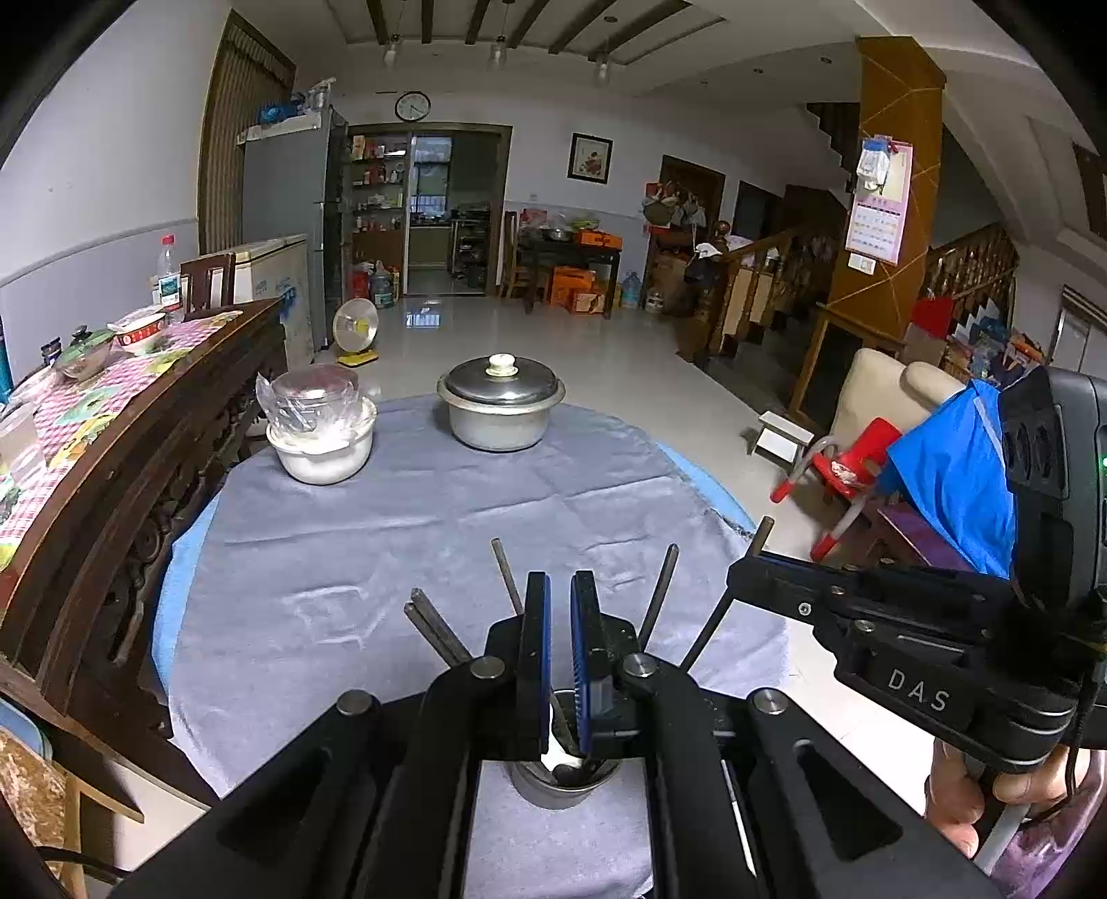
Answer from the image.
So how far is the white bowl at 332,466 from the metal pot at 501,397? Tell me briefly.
Just about 11.1 in.
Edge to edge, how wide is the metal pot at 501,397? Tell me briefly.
Best guess: 7.8 in.
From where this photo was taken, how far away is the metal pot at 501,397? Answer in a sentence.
That's 25.9 in.
